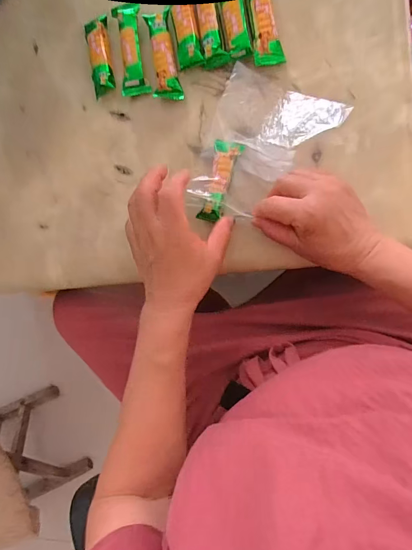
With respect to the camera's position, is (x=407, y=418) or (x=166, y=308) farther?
(x=166, y=308)

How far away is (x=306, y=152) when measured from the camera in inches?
14.58

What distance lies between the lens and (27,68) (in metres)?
0.411

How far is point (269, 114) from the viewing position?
371 millimetres

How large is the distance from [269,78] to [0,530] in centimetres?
94.4

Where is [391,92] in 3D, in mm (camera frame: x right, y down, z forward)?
(187, -184, 356)

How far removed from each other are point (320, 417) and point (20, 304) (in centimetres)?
145.9

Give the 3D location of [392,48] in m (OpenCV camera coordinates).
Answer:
(0.187, -0.227, 0.354)

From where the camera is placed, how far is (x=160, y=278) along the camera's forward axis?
1.068 feet

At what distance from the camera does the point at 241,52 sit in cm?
36.0

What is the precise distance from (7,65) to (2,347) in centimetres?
129.7

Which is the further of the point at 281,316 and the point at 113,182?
the point at 281,316

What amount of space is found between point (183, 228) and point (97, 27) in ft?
0.826

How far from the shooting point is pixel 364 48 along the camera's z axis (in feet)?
1.168

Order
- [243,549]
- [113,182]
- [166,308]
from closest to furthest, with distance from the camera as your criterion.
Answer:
1. [243,549]
2. [166,308]
3. [113,182]

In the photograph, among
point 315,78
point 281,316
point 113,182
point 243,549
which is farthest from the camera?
point 281,316

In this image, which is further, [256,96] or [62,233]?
[62,233]

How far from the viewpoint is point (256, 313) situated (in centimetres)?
47.2

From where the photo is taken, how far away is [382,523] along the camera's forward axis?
0.168m

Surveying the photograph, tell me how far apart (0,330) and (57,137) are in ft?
4.129

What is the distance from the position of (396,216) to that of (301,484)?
0.892ft

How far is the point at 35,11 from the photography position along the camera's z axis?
1.323 ft

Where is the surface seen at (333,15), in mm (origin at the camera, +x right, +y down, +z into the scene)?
(129, -264, 359)
